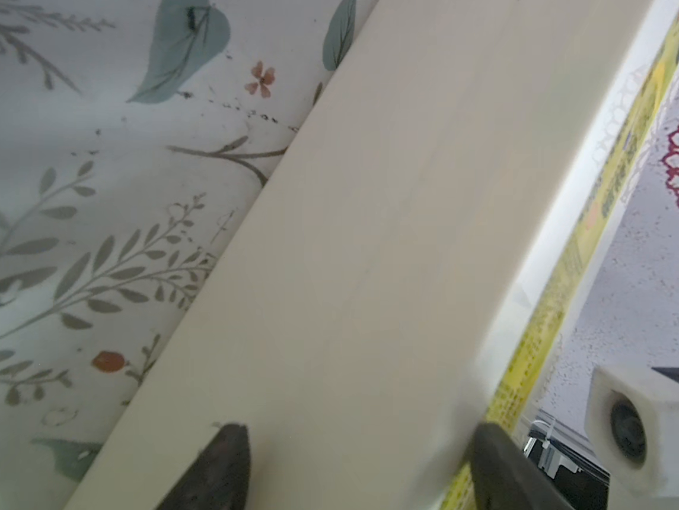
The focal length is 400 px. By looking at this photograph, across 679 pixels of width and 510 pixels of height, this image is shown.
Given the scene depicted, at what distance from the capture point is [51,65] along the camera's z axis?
0.090 metres

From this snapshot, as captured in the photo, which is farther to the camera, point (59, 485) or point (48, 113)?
point (59, 485)

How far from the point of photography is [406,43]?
0.415 ft

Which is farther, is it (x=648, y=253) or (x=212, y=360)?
(x=648, y=253)

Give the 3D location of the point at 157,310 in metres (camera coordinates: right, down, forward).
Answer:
(-0.058, 0.016, 0.136)

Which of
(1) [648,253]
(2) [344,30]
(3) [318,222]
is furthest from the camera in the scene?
(1) [648,253]

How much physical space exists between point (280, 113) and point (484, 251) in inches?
3.73

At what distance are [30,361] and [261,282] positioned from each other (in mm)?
57

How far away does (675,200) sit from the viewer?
16.76 inches

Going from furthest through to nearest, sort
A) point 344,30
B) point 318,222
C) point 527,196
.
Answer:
1. point 344,30
2. point 318,222
3. point 527,196

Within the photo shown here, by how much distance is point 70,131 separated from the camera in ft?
0.319

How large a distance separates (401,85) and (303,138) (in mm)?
39

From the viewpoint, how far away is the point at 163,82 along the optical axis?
0.364 ft

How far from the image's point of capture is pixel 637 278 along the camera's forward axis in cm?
49.2

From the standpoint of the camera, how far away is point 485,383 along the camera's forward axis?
0.084 metres

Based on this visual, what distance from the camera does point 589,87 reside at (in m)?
0.077

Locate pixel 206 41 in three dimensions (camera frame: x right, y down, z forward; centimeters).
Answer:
(-3.8, -5.9, 11.5)

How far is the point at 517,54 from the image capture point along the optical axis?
0.302ft

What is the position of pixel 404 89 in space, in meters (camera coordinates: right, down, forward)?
(0.020, -0.048, 0.119)

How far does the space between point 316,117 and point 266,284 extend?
58mm

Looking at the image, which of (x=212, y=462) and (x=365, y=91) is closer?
(x=212, y=462)

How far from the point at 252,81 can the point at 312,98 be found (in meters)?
0.029
